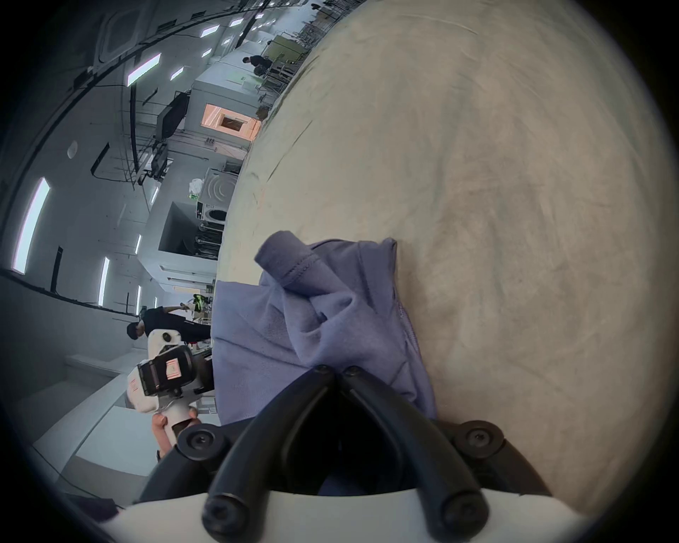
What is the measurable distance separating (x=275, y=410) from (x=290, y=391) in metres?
0.012

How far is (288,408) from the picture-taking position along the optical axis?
6.1 cm

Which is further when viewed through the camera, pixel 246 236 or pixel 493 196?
pixel 246 236

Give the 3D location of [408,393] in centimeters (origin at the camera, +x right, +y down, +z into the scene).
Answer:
(2.9, 5.1, 7.1)

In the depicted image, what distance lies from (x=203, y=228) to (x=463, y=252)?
25.571 feet

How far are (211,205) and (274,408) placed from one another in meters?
2.882

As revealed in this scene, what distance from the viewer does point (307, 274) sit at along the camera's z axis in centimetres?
10.5

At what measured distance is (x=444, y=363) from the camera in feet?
0.211

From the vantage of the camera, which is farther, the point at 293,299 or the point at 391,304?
the point at 293,299

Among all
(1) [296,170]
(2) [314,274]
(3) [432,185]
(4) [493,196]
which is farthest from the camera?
(1) [296,170]

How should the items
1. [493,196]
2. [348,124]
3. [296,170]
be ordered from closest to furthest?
1. [493,196]
2. [348,124]
3. [296,170]

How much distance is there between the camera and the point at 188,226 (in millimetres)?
5712

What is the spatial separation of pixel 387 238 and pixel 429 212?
25mm

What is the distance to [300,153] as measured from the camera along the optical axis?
8.43 inches

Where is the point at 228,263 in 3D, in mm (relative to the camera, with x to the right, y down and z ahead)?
(-329, -24, 541)

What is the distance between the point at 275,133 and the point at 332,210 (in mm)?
414

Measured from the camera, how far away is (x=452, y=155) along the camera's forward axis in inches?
2.78

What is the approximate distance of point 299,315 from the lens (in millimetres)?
107

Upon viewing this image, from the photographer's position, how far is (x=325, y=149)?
0.165m

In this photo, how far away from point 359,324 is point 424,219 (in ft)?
0.179

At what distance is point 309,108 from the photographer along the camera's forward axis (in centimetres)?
23.9

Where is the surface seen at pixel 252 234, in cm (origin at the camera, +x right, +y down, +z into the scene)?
(-15.3, -6.6, 32.9)

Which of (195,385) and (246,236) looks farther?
(246,236)
